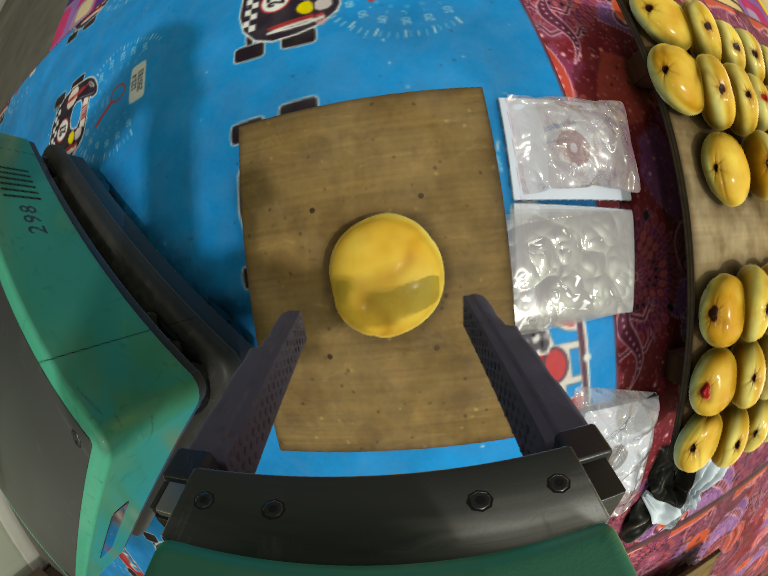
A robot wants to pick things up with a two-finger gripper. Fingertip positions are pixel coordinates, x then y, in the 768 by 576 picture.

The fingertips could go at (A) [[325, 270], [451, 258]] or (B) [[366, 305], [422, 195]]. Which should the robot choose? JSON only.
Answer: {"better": "A", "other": "finger_hits_object"}

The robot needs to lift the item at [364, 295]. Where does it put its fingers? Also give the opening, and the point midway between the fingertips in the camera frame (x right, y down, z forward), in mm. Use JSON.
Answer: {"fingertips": [[355, 217], [420, 330]], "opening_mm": 90, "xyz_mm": [3, -9, 229]}

